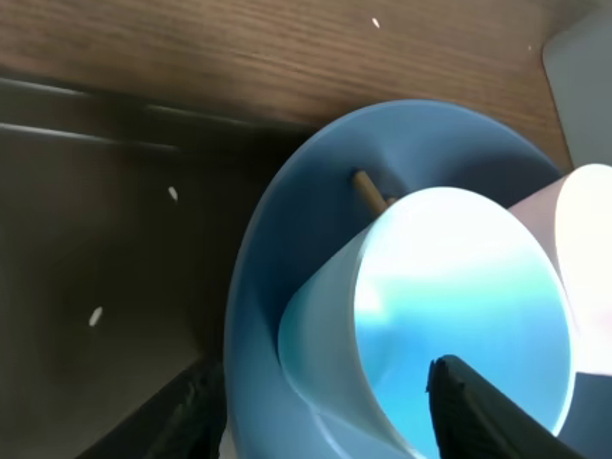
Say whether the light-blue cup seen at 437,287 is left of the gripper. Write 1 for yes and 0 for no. 0
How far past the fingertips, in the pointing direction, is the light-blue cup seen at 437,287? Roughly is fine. about 0.07 m
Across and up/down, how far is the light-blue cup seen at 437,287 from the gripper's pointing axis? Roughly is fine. right: 0.04 m / down: 0.03 m
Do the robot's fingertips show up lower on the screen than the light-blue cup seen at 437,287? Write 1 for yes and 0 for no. 1
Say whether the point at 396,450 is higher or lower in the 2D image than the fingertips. lower
